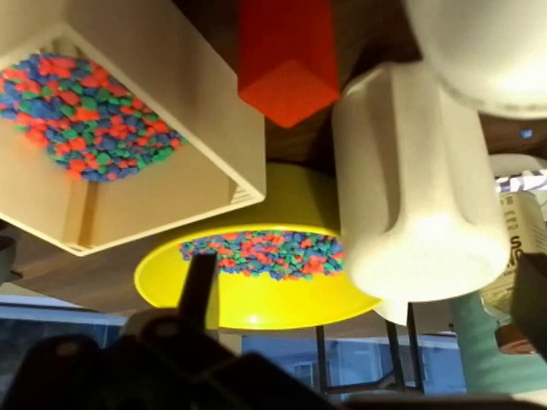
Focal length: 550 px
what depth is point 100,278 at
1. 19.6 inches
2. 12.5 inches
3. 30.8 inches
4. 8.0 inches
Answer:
1. 19.6 inches
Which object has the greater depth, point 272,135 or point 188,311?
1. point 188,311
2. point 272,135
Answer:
2. point 272,135
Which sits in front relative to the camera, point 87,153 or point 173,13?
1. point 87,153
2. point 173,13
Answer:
2. point 173,13
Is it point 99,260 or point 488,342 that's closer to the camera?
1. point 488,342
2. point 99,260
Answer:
1. point 488,342
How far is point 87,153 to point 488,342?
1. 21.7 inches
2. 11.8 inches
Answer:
2. 11.8 inches
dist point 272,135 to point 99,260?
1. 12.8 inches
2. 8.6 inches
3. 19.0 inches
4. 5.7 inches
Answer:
2. 8.6 inches
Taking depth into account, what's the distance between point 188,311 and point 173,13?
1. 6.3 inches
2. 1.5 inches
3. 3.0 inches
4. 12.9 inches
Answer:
1. 6.3 inches
